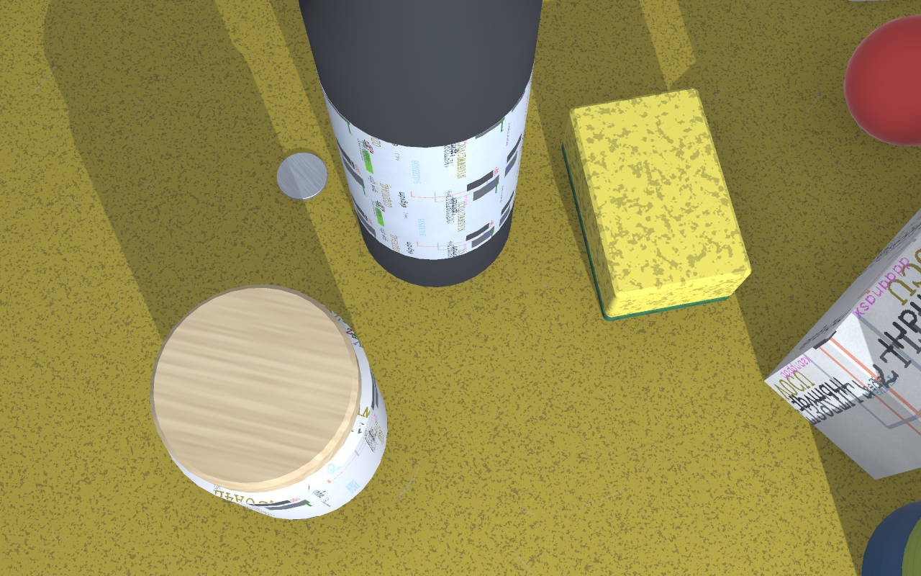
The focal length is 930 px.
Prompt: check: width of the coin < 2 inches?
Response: yes

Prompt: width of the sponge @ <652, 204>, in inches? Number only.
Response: 3

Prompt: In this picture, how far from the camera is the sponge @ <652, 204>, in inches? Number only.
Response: 17

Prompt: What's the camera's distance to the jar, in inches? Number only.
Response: 13

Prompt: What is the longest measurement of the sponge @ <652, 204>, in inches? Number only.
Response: 4

